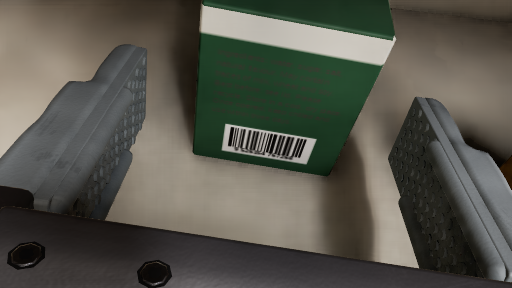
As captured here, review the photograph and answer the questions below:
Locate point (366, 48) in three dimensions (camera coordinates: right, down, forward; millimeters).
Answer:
(34, -30, 133)

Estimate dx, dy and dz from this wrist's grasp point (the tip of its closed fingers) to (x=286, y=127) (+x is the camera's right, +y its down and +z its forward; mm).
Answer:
(5, 7, 11)

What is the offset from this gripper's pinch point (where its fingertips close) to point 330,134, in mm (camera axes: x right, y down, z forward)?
(22, 10, 12)

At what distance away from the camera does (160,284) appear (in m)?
0.059

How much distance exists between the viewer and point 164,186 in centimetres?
17.1

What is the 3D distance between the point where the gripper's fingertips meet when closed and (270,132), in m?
0.017

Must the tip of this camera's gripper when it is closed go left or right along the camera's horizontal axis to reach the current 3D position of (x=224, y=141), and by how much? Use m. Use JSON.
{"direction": "left", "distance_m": 0.020}

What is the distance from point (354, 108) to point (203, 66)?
55mm

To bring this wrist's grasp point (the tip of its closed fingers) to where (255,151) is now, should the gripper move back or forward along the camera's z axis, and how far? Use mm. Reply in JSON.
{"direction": "forward", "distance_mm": 24}

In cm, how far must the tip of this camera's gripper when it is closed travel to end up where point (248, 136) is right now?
2.2

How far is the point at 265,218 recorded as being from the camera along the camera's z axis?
0.169m

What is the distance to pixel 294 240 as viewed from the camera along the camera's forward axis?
0.165 metres

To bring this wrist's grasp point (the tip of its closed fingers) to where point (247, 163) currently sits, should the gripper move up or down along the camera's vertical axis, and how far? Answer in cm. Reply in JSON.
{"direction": "down", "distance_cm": 2.2}

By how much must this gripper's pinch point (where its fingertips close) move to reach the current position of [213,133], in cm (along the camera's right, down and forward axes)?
(-2.4, 0.9, 1.8)

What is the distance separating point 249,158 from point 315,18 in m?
0.071

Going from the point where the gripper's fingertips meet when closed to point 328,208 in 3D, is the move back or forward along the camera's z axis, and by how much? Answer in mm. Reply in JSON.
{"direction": "forward", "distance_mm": 24}

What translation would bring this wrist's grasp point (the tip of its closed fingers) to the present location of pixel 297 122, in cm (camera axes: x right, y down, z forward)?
(0.9, 0.5, 0.8)

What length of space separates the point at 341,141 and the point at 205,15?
72mm

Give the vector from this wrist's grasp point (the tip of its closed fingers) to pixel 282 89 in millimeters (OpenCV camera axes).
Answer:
(2, -6, -4)

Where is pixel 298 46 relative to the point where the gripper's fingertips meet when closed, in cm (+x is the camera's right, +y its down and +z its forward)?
(0.6, -1.7, -1.8)
